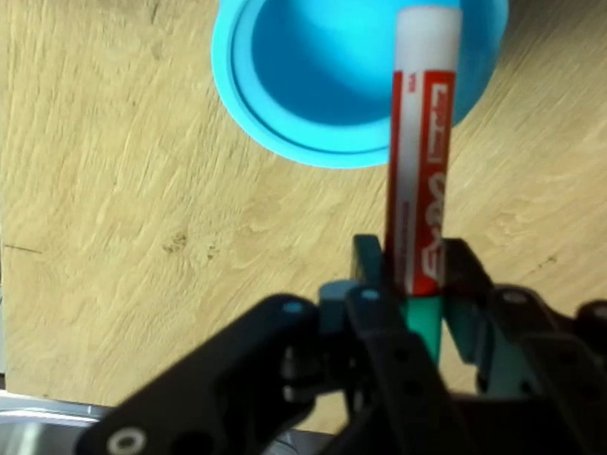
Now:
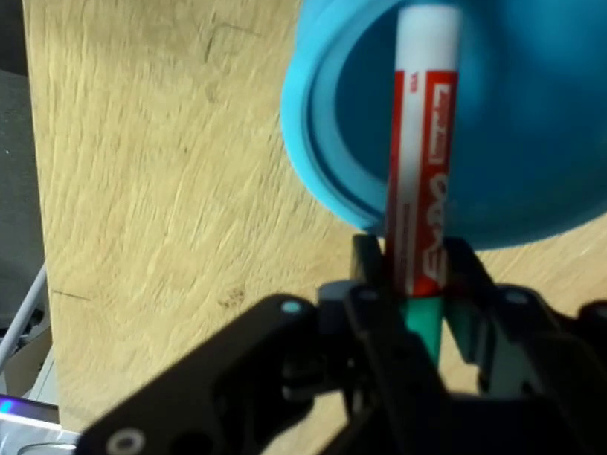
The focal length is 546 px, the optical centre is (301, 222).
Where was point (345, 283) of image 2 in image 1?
on the gripper
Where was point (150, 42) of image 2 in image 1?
[103, 6]
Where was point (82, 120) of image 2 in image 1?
[39, 76]
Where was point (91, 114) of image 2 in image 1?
[48, 70]
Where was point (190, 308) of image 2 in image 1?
[137, 254]
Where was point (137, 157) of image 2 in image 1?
[90, 110]
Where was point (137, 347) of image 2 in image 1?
[86, 298]
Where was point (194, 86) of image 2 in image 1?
[142, 45]
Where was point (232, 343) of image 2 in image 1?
on the gripper
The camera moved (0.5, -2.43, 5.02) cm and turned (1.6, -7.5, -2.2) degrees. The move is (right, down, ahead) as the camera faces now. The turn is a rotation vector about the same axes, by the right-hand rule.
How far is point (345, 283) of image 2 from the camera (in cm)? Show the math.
Match in image 1: it moves with the camera, so can't triangulate
Depth ~ 14.1 cm
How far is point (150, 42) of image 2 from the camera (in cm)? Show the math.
Match in image 1: (103, 6)
Lens distortion: small
With the camera's turn undone = (103, 6) rotated by (-1.6, 7.5, 2.2) degrees = (190, 25)
Disparity in x = 190 - 150 = 40 px
Pixels from centre = 190 - 301 = -111 px
Depth = (focal length * move right - pixels from centre * move ahead) / disparity = (546 * 0.5 - (-111) * 5.02) / 40 = (273 - (-557.22)) / 40 = 830.22 / 40 = 20.8 cm
